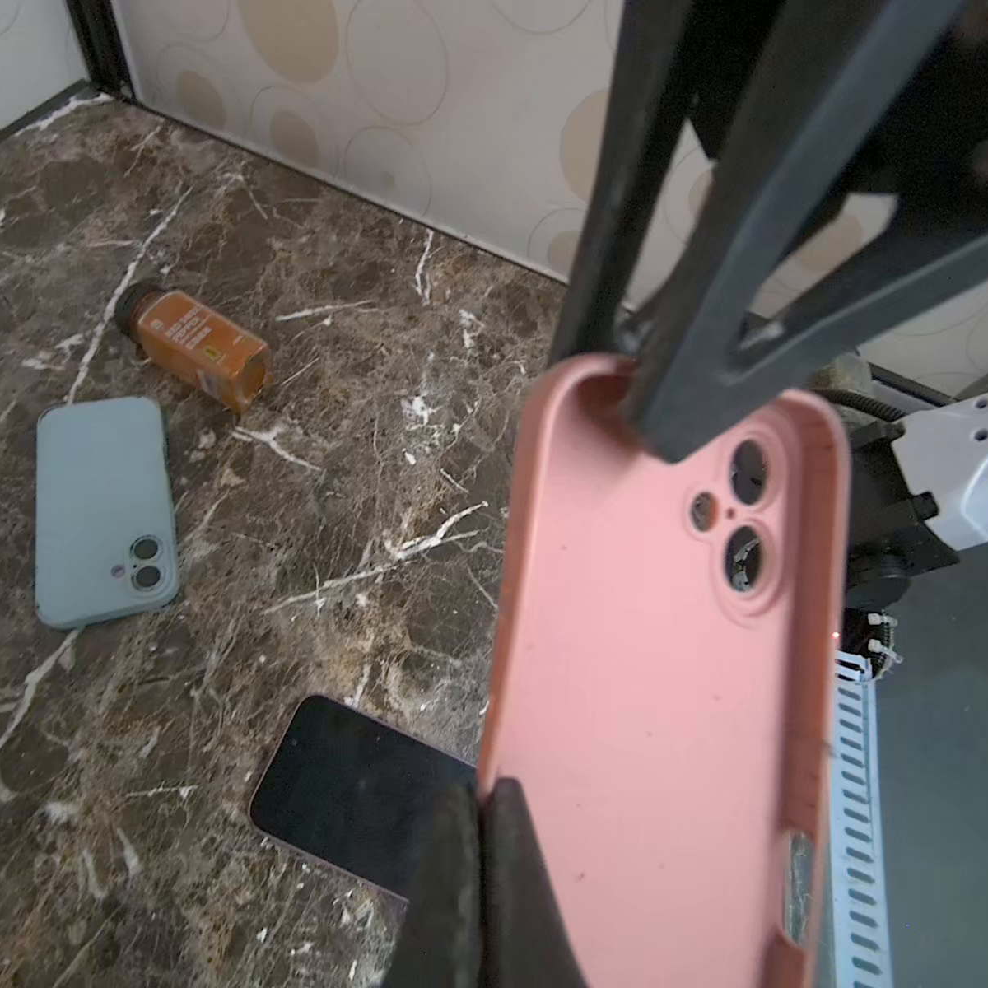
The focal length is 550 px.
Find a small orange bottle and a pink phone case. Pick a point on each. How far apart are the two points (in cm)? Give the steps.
Small orange bottle: pixel (186, 337), depth: about 38.6 cm
Pink phone case: pixel (659, 715), depth: about 10.5 cm
Gap across the image: about 27.7 cm
Depth gap = 38.6 - 10.5 = 28.1 cm
Total distance = sqrt(gap across the image^2 + depth gap^2) = sqrt(27.7^2 + 28.1^2) = 39.5 cm
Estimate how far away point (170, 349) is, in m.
0.391
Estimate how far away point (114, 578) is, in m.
0.334
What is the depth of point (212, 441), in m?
0.402
